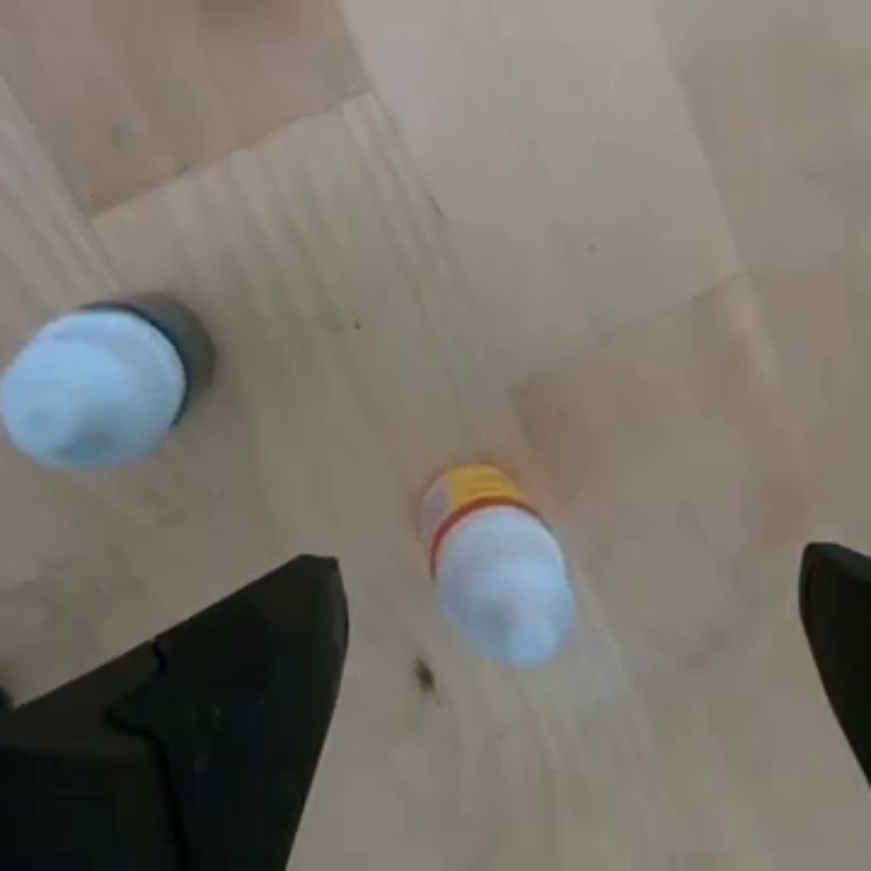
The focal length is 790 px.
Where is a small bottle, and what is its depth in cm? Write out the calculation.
Location: (102, 378)
Endpoints: (43, 328), (167, 431)
Size in the image = √((167 - 43)² + (431 - 328)²) = 161 px
Actual size ≈ 1.7 cm
Depth = focal length × actual size / size in the image = 790 × 1.7 / 161 = 8.3 cm
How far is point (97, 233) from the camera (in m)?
0.116
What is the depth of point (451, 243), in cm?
12.6
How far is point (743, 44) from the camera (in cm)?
12.8
